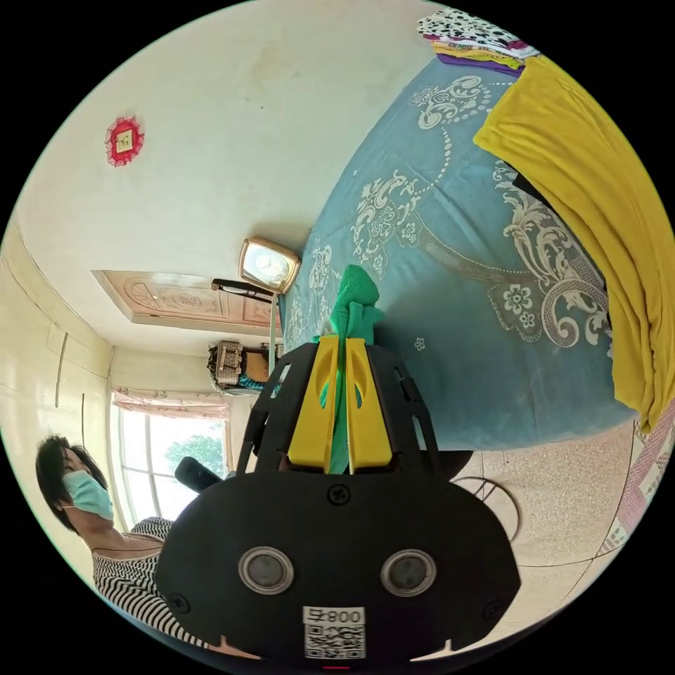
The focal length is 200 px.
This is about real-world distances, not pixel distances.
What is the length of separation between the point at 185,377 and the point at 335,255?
12.135ft

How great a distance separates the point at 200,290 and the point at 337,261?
1708 millimetres

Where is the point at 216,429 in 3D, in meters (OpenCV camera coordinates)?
(-2.269, 1.626, 3.066)

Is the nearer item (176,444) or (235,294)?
(235,294)

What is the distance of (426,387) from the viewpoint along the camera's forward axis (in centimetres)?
34.5

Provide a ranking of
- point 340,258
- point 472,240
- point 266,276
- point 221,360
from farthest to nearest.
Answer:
point 221,360
point 266,276
point 340,258
point 472,240

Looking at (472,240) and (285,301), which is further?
(285,301)

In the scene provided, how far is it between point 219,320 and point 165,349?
1.647 m

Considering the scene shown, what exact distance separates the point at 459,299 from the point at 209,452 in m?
4.212

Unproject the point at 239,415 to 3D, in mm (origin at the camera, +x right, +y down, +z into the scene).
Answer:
(-1799, 1337, 3212)

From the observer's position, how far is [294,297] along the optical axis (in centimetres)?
133.0

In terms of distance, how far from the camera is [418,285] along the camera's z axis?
387 millimetres

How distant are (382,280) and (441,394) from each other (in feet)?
1.066

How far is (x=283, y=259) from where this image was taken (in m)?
1.259

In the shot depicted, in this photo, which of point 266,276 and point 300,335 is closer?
point 300,335

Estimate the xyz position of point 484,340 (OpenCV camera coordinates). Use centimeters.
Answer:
(22.6, -0.4, 25.2)

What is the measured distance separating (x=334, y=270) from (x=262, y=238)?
74.3cm

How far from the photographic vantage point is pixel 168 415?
8.453 feet

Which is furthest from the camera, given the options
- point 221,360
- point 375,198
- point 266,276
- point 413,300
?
point 221,360

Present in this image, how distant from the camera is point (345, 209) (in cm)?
72.9

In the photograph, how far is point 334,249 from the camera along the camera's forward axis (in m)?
0.802

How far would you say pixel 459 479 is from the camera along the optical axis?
0.744 m

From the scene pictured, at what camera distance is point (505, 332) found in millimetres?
221
